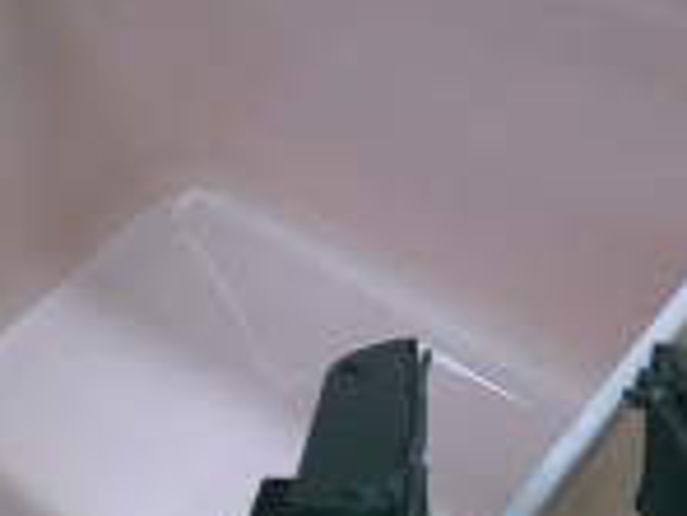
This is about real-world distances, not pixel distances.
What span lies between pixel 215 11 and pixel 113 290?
9.3 cm

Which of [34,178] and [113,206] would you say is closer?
[34,178]

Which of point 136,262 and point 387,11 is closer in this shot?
point 387,11

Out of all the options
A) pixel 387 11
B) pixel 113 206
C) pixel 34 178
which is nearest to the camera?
pixel 387 11

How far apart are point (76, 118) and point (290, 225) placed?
0.07m

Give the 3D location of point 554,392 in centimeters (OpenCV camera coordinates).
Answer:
(5.4, 3.4, 25.0)

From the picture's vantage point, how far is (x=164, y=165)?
0.32m

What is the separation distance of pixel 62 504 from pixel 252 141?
111 millimetres

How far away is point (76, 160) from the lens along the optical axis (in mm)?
305

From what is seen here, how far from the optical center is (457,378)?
260 millimetres

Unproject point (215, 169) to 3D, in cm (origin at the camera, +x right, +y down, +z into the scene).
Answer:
(-3.8, -2.6, 31.6)

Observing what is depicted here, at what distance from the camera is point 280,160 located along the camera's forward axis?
291 mm

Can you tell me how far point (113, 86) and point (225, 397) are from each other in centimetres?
9.5

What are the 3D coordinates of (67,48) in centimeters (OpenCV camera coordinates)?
(-7.3, -5.6, 28.9)

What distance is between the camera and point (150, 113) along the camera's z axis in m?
0.31

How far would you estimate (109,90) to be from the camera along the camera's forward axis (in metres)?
0.30

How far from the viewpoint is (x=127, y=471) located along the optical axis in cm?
26.5

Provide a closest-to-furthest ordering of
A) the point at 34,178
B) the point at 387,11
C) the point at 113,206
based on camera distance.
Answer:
the point at 387,11, the point at 34,178, the point at 113,206

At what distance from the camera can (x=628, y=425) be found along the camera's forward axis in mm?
100

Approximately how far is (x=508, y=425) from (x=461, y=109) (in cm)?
8.0

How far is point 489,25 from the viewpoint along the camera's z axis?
19.7 cm
